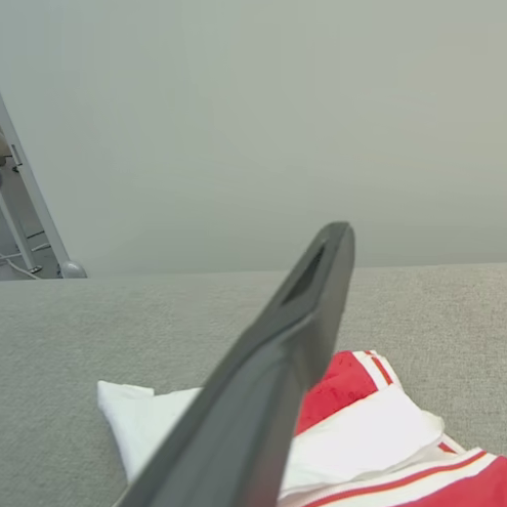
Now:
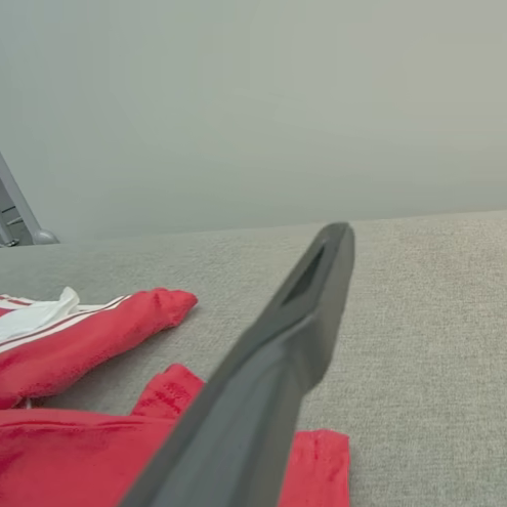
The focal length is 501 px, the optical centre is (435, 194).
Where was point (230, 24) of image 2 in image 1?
[267, 73]
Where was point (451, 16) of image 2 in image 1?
[476, 74]
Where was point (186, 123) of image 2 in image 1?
[218, 164]
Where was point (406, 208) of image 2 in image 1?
[425, 253]
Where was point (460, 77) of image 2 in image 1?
[483, 130]
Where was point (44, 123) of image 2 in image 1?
[82, 159]
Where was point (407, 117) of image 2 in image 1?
[430, 166]
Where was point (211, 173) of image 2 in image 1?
[238, 212]
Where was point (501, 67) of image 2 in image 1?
out of view
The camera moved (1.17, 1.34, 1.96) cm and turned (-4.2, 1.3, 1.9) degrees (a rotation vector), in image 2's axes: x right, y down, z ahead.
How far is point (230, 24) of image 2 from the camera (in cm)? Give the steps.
Match in image 1: (267, 73)
Lens distortion: small
Without the rotation = (267, 73) rotated by (4.2, -1.3, -1.9) degrees = (246, 38)
Shift in x = 246 - 230 = 16 px
Pixels from centre = 246 - 435 = -189 px
Depth = (focal length · move right - pixels from centre · move ahead) / shift = (501 · 1.17 - (-189) · 1.96) / 16 = (586.17 - (-370.44)) / 16 = 956.61 / 16 = 59.8 cm
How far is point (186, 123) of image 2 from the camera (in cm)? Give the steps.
Match in image 1: (218, 164)
Lens distortion: small
Without the rotation = (218, 164) rotated by (4.2, -1.3, -1.9) degrees = (201, 134)
Shift in x = 201 - 186 = 15 px
Pixels from centre = 201 - 435 = -234 px
Depth = (focal length · move right - pixels from centre · move ahead) / shift = (501 · 1.17 - (-234) · 1.96) / 15 = (586.17 - (-458.64)) / 15 = 1044.81 / 15 = 69.7 cm
